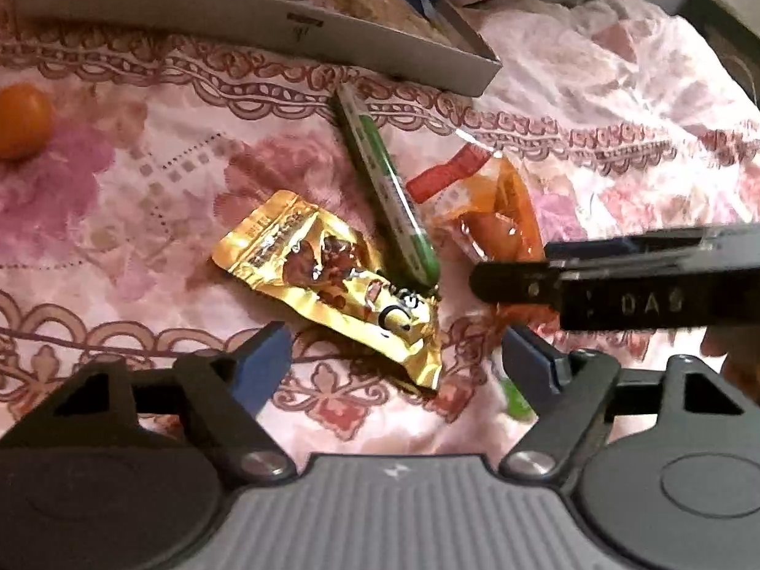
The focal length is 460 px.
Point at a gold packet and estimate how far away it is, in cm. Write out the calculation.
Pixel: (295, 253)
Edges: (241, 222), (439, 337)
Apparent size = √((439 - 241)² + (337 - 222)²) = 229 px
True size ≈ 9.6 cm
Distance from the camera = focal length · true size / apparent size = 460 · 9.6 / 229 = 19.3 cm
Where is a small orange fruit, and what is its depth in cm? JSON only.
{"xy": [16, 126], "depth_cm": 13.3}
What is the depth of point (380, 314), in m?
0.179
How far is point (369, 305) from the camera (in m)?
0.179
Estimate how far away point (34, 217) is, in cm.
13.1
